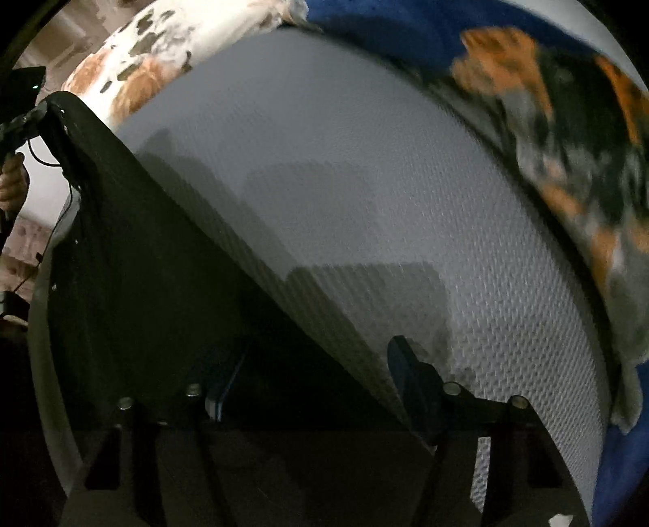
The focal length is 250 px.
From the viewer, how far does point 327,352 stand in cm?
13.2

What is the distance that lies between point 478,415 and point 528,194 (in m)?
0.16

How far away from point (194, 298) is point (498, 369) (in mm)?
194

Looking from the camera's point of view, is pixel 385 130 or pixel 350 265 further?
pixel 385 130

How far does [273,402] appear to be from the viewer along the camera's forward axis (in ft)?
0.41

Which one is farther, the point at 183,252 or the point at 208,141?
the point at 208,141

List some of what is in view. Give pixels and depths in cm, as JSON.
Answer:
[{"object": "pants", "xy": [154, 284], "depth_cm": 16.4}]

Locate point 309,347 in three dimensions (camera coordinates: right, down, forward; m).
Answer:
(-0.007, 0.039, 0.133)

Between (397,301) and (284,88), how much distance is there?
0.24 m

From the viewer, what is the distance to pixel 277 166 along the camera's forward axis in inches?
6.86

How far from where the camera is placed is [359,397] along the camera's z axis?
0.12 meters

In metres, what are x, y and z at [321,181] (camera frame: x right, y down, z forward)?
(-0.001, -0.064, 0.162)

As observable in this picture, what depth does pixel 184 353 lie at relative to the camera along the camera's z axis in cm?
14.4

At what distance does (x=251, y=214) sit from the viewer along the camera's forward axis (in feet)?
0.55

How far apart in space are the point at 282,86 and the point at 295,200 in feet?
0.52

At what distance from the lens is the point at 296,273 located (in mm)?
148

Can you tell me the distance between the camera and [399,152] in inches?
6.15

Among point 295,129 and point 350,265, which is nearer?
point 350,265
